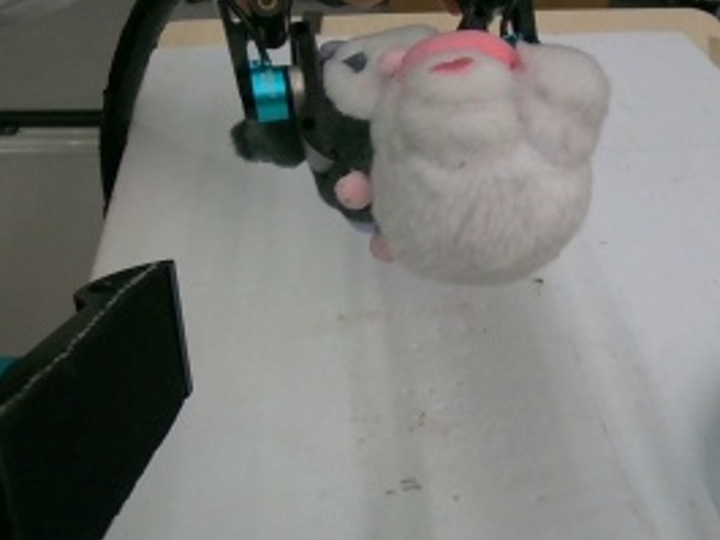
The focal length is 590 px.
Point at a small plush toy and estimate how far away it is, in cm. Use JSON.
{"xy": [471, 112], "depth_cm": 10.8}
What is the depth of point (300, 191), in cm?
39.4
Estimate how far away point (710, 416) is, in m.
0.30
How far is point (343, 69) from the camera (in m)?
0.15
